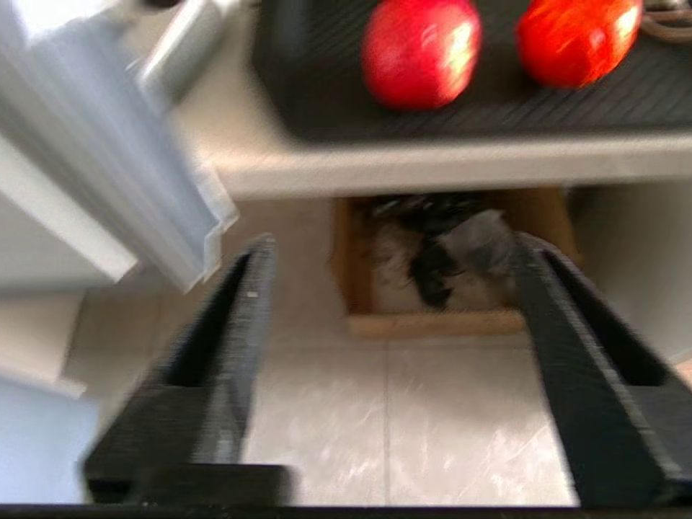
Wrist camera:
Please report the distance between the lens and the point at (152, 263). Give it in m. Around 0.371 metres.
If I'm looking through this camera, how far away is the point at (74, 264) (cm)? 34.8 centimetres, roughly.
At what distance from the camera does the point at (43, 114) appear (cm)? It's roughly 24.2 centimetres from the lens.
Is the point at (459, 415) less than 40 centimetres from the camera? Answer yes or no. No
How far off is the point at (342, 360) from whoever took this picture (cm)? Somewhere near 114.9 centimetres.
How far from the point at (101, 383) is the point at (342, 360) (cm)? Around 60.8 centimetres.
